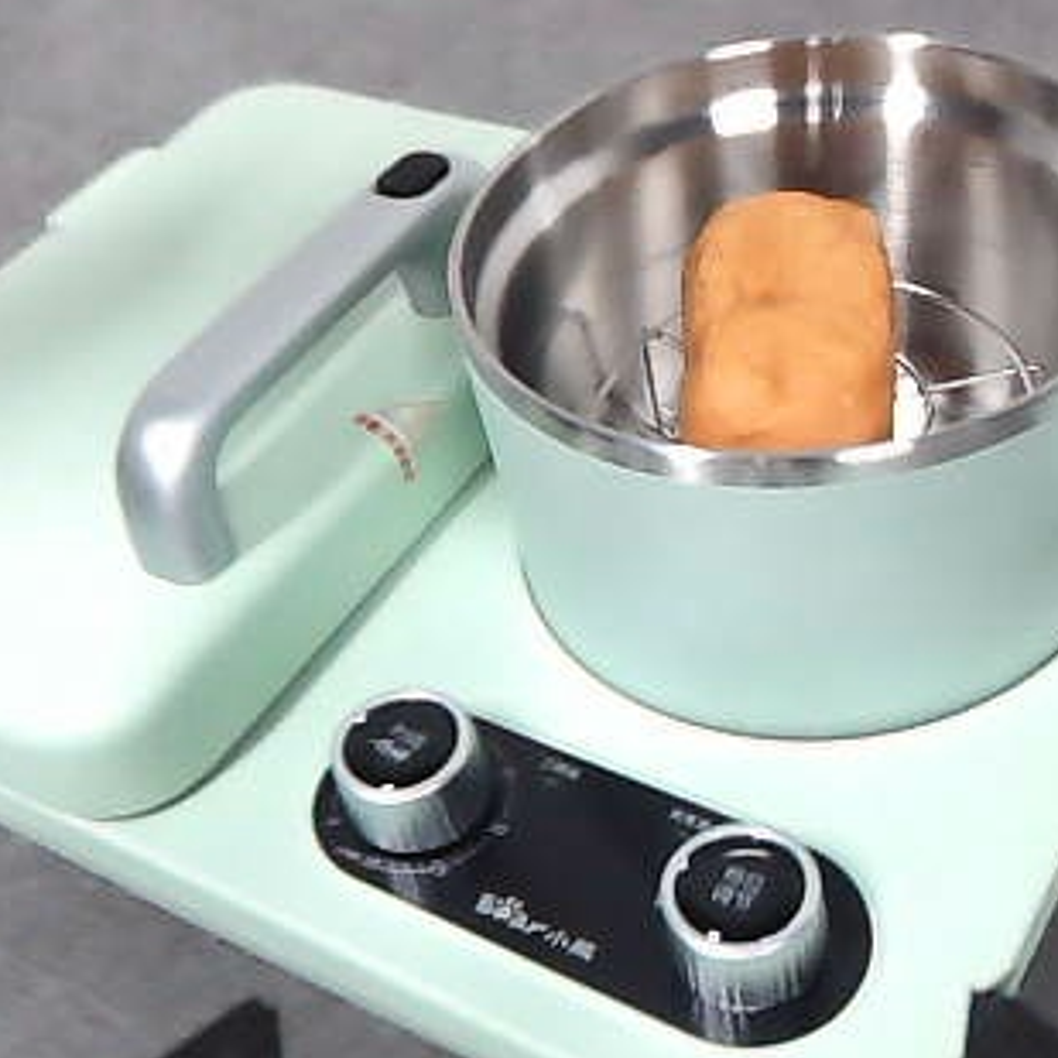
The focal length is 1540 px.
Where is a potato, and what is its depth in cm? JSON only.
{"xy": [789, 323], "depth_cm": 32.2}
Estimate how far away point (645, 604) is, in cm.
33.7
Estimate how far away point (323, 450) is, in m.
0.387
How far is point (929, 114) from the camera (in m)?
0.378
